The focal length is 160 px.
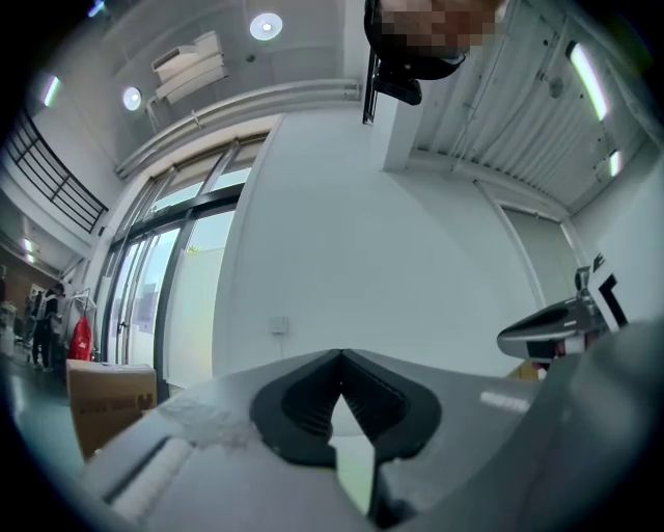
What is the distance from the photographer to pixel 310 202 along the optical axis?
101.6cm

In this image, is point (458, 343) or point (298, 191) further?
point (298, 191)

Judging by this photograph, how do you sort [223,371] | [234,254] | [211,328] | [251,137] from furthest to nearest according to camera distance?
[251,137] → [211,328] → [234,254] → [223,371]

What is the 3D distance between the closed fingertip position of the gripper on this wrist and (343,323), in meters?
0.633

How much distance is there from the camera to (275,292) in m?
0.769

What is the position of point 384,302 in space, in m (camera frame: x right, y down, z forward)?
(0.236, 0.160, 0.748)

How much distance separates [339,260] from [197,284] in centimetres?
131.0

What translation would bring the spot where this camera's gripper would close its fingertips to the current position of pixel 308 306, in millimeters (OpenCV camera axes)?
(-144, 120, 635)

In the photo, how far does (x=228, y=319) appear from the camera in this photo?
70.1 centimetres

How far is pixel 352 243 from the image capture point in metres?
0.881

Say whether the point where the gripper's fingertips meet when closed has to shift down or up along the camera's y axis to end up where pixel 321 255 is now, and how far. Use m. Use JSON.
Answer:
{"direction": "up", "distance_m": 0.138}

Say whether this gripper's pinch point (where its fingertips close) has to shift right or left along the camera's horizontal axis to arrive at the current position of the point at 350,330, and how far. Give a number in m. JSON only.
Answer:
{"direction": "right", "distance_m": 0.055}

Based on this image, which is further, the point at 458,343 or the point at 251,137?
the point at 251,137

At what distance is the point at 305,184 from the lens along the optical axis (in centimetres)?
109.4

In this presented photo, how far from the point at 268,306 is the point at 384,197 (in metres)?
1.025

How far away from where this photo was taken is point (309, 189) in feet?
3.505

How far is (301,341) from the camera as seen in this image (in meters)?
0.679

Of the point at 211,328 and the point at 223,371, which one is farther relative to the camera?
the point at 211,328

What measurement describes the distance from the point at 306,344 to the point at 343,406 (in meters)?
0.326

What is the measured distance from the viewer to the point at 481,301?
29.01 inches

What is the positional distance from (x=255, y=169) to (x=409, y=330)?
1.706m

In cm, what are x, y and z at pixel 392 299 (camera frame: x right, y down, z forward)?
(28.1, 14.7, 75.4)

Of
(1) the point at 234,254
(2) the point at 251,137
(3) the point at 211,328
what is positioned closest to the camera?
(1) the point at 234,254

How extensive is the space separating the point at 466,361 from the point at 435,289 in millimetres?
425

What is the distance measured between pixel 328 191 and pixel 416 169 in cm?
87.5

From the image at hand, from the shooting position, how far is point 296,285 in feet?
2.577

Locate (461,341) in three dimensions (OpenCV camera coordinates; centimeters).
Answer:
(65.4, 37.2, 65.4)
